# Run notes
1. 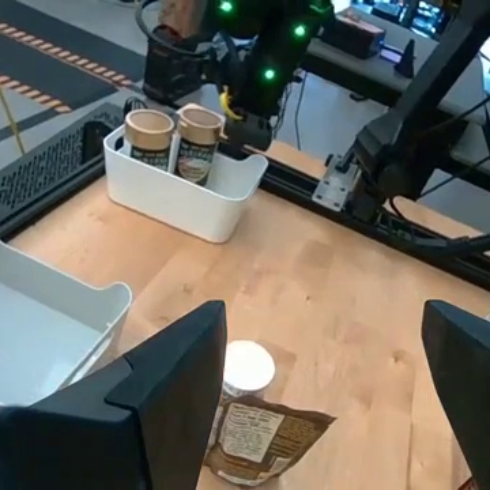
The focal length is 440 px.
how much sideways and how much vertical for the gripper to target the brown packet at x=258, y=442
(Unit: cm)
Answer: 2.9 centimeters left and 19.7 centimeters down.
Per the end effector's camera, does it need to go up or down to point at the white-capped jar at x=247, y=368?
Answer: Down.
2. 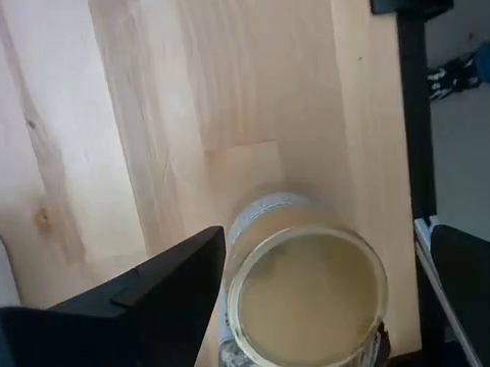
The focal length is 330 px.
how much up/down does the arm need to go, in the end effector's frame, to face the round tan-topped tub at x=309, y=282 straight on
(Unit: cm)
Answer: 1.4 centimeters down.
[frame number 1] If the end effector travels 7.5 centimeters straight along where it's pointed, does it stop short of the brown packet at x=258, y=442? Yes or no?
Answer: Yes.
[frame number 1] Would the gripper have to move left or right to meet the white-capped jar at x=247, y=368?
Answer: Left.
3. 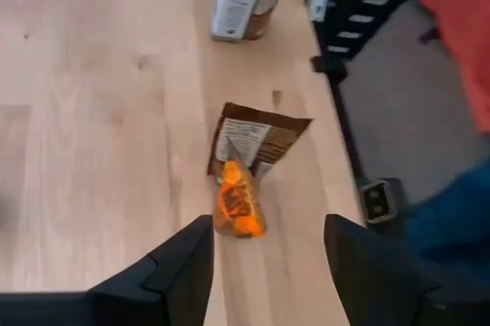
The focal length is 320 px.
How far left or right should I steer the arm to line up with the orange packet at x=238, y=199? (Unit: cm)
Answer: 1.1 centimeters left.
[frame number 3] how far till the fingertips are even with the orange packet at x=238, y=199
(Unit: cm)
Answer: 17.1 centimeters.
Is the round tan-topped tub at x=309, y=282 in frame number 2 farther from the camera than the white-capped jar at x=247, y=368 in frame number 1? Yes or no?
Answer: No.
